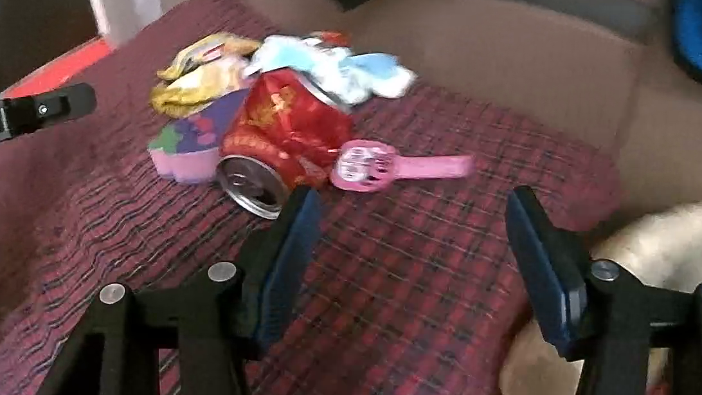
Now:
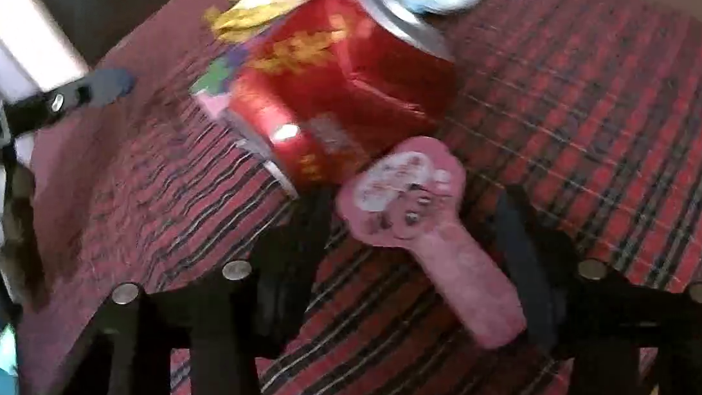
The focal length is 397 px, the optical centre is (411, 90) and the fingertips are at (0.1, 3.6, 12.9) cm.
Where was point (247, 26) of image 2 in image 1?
[185, 103]
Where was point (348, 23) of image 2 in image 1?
[287, 100]
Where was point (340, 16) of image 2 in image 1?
[279, 95]
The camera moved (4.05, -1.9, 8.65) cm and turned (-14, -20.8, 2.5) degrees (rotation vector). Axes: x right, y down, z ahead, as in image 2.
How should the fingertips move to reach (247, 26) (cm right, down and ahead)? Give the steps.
In image 1: (185, 103)
Lens distortion: too large to triangulate
Depth ≈ 27.3 cm
Right of the camera ≈ -12.2 cm
Down from the camera ≈ -4.7 cm
Offset = (right, down, depth) − fingertips = (-12.2, -4.7, 27.3) − (0.1, 3.6, 12.9) = (-12.3, -8.3, 14.4) cm
Would closing now pinch that exact spot? no
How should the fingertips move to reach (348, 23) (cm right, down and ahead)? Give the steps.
In image 1: (287, 100)
Lens distortion: small
Without the rotation = (287, 100) rotated by (14, 20.8, -2.5) degrees = (433, 4)
Parallax in x = 433 − 348 = 85 px
Pixels from centre = 433 − 411 = 22 px
Depth = (focal length × move right − pixels from centre × move ahead) ÷ parallax = (397 × 4.05 − 22 × 8.65) ÷ 85 = (1607.85 − 190.3) ÷ 85 = 1417.55 ÷ 85 = 16.7 cm
Right of the camera = (x − centre x) × depth ÷ focal length = (348 − 411) × 16.7 ÷ 397 = -2.7 cm
Down from the camera = (y − centre y) × depth ÷ focal length = (23 − 90) × 16.7 ÷ 397 = -2.8 cm
Offset = (right, down, depth) − fingertips = (-2.7, -2.8, 16.7) − (0.1, 3.6, 12.9) = (-2.8, -6.4, 3.8) cm
Would closing now pinch that exact spot? no
